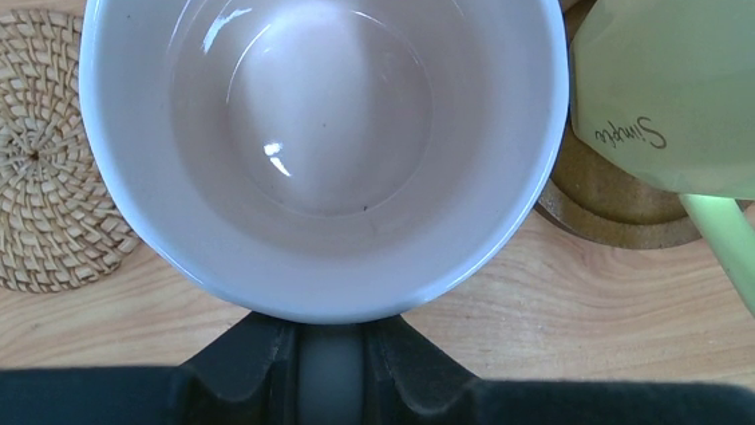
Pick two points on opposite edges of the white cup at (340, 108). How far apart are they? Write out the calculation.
Real span ≈ 8.7 cm
Endpoints: (82, 108), (565, 108)
Span in pixels = 565 − 82 = 483 px
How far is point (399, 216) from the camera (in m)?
0.13
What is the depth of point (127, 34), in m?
0.10
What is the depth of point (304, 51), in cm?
13.4
